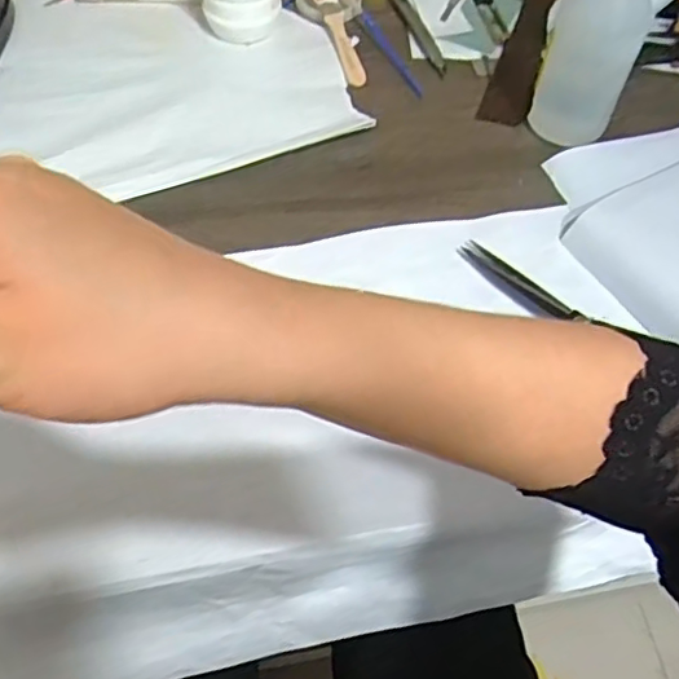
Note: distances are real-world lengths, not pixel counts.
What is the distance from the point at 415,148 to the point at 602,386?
0.480m

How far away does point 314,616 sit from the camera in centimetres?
52.0

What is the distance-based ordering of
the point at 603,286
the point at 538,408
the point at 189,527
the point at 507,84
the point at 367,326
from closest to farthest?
the point at 367,326, the point at 538,408, the point at 189,527, the point at 603,286, the point at 507,84

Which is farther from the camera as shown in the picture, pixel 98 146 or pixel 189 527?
pixel 98 146

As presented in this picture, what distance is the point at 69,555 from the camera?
1.534 ft

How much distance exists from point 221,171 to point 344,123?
0.425ft

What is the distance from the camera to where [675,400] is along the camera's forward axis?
26.7cm

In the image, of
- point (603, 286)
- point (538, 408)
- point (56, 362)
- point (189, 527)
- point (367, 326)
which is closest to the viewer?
point (56, 362)

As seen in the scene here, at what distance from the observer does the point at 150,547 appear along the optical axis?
47.6 cm

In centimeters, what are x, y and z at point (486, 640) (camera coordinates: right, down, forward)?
(11.2, 23.0, 55.7)

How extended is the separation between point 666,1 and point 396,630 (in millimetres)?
692

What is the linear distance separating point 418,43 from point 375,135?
0.149m

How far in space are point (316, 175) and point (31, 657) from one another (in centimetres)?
44.4

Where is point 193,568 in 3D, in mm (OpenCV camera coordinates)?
(-96, 150, 477)

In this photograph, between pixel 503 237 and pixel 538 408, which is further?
pixel 503 237

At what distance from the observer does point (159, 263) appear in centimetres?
19.9

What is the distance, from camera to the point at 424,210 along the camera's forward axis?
0.659 m

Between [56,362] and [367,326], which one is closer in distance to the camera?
[56,362]

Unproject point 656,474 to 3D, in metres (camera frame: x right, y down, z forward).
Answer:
(0.116, 0.049, 0.271)

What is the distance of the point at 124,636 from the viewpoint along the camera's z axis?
0.484 m

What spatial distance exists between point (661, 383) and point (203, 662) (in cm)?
38.2

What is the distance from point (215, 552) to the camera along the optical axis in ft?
1.571

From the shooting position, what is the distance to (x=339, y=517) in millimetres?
511
